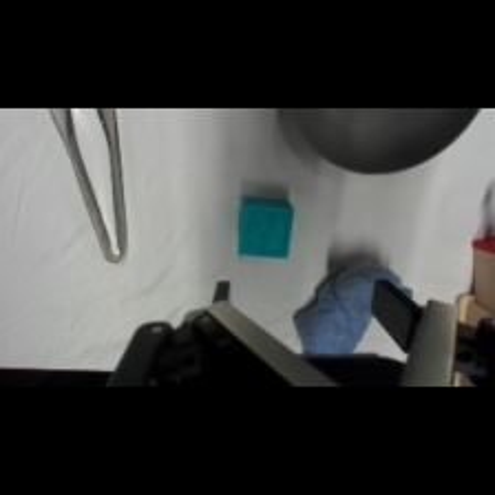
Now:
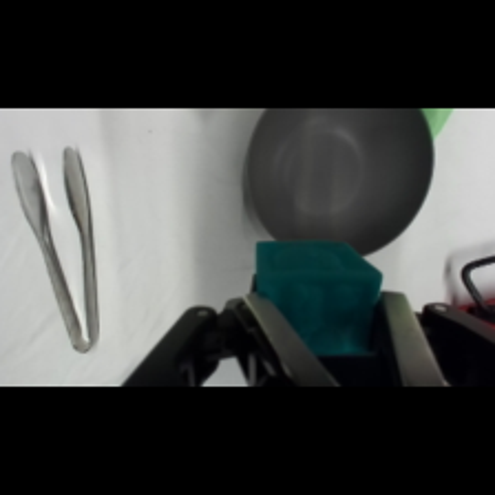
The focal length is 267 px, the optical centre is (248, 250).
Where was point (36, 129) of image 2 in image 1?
out of view
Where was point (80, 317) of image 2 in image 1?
[109, 229]
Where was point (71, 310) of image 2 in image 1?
[100, 222]
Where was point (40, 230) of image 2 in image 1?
[67, 137]
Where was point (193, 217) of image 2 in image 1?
[222, 127]
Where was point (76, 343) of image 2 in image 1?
[106, 254]
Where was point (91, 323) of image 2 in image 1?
[121, 235]
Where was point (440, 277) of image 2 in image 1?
[478, 205]
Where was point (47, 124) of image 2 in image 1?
out of view
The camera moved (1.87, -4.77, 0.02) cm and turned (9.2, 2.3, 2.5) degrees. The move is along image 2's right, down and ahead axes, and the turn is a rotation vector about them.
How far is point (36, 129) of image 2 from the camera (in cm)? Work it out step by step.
Same point in image 1: out of view, so can't triangulate
Depth by eye ≈ 29.3 cm
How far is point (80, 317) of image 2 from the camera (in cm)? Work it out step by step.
Same point in image 1: (109, 229)
Lens distortion: small
With the camera's turn undone = (109, 229) rotated by (-9.2, -2.3, -2.5) degrees = (95, 278)
Disparity in y = 278 - 317 = -39 px
Pixels from centre = 278 - 250 = 28 px
Depth = (focal length * move down - pixels from centre * move ahead) / disparity = (267 * (-4.77) - 28 * 0.02) / (-39) = (-1273.59 - 0.56) / (-39) = -1274.15 / (-39) = 32.7 cm
